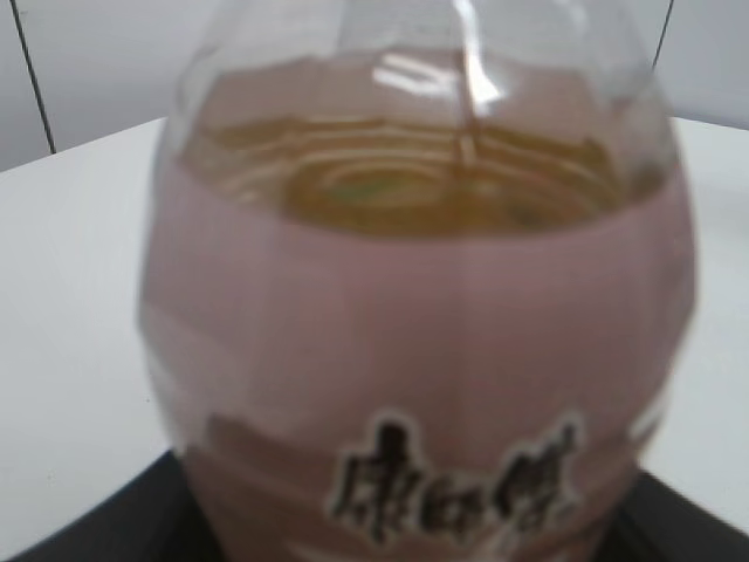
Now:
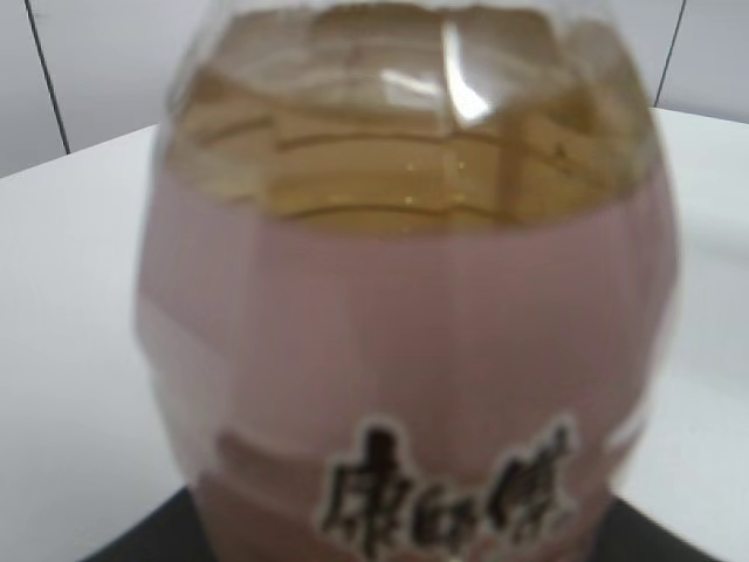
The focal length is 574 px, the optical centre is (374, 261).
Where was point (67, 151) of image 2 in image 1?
[52, 150]
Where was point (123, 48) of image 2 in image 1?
[110, 44]
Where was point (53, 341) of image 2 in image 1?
[43, 342]
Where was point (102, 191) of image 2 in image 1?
[90, 189]
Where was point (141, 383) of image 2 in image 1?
[133, 384]
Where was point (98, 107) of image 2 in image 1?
[86, 104]
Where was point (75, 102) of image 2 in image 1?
[62, 99]
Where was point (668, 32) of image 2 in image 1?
[658, 25]
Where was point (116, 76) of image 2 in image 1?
[103, 73]
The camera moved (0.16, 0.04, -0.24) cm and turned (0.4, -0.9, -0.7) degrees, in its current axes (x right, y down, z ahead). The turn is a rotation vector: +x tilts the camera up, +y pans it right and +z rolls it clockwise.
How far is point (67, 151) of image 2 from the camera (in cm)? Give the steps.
Match in image 1: (52, 150)
Lens distortion: small
With the camera's turn undone = (52, 150) rotated by (-0.4, 0.9, 0.7) degrees = (66, 151)
Disparity in x = 66 − 67 = -1 px, too small to triangulate
Depth by eye ≈ 54.0 cm
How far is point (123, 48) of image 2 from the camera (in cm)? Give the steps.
Match in image 1: (110, 44)
Lens distortion: small
With the camera's turn undone = (110, 44) rotated by (-0.4, 0.9, 0.7) degrees = (124, 47)
Disparity in x = 124 − 123 = 1 px, too small to triangulate
Depth by eye ≈ 55.5 cm
